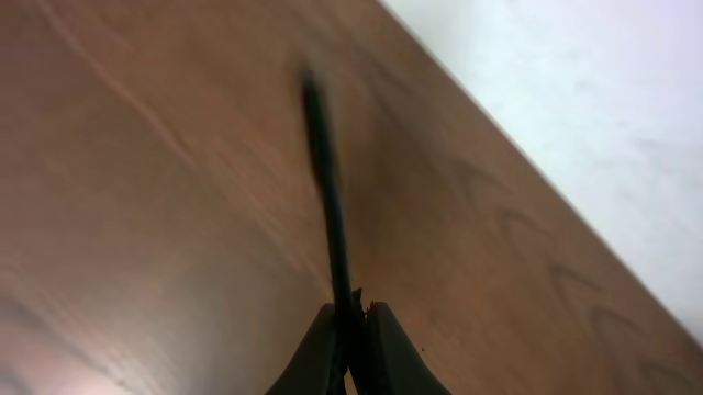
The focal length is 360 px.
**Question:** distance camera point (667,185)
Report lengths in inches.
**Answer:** 16.4 inches

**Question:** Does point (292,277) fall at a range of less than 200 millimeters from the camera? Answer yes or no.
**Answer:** No

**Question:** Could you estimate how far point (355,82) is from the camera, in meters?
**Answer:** 0.468 meters

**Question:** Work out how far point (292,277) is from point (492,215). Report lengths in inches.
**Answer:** 11.1 inches

